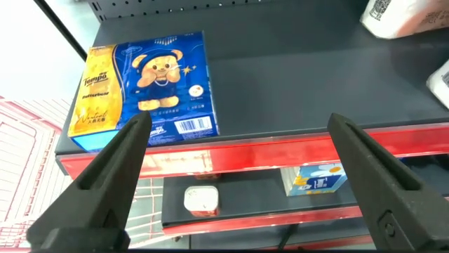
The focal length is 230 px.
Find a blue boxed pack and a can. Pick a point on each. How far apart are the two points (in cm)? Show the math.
Blue boxed pack: pixel (165, 81), depth ≈ 27.1 cm
Can: pixel (201, 199), depth ≈ 58.0 cm
Difference in the image plane ≈ 23.5 cm
Depth difference = 58.0 - 27.1 = 30.9 cm
Distance = sqrt(difference in the image plane^2 + depth difference^2) = sqrt(23.5^2 + 30.9^2) = 38.8 cm
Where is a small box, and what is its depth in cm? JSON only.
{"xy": [316, 179], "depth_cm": 56.6}
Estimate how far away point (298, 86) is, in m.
0.320
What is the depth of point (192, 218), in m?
0.639
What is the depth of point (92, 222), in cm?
6.7
